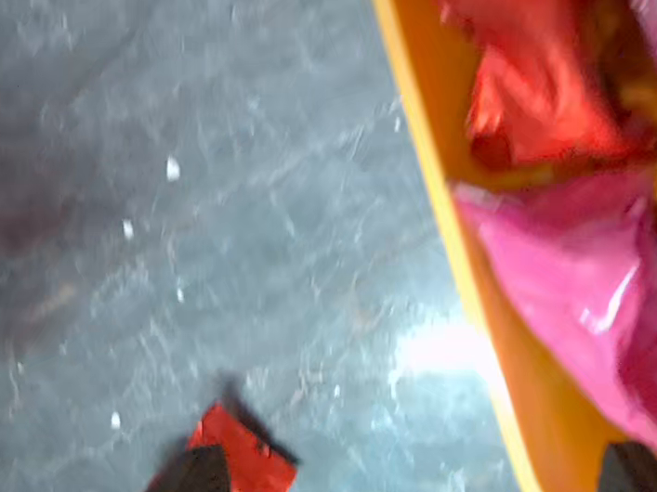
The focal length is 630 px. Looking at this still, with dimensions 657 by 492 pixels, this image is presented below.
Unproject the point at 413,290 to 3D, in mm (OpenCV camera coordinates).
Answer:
(38, 16, 273)

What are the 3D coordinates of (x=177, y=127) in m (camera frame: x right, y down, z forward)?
(-0.072, -0.056, 0.314)

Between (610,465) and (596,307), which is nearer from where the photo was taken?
(610,465)

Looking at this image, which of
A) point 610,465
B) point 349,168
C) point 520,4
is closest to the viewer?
point 610,465

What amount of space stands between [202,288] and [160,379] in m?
0.066

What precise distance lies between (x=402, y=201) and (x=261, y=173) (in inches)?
2.83

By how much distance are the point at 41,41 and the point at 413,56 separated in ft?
0.829

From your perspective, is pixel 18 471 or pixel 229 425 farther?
pixel 18 471

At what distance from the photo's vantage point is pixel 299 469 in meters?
0.340

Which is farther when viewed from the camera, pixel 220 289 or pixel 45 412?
pixel 45 412

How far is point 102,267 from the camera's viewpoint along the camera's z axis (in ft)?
1.222

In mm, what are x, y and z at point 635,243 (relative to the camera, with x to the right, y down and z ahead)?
(71, -1, 138)

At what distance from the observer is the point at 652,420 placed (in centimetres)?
15.8

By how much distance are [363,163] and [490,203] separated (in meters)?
0.105

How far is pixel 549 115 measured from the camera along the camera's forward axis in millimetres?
146

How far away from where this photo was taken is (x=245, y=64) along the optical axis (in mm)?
281

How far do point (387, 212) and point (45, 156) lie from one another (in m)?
0.211

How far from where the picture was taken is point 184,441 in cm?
37.9

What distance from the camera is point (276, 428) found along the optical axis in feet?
1.117

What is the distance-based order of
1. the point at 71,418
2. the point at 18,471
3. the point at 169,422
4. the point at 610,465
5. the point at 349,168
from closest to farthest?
the point at 610,465 < the point at 349,168 < the point at 169,422 < the point at 71,418 < the point at 18,471

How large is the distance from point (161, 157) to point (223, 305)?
7.6 cm

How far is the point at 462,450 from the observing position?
285mm

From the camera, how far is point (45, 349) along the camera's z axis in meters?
0.421
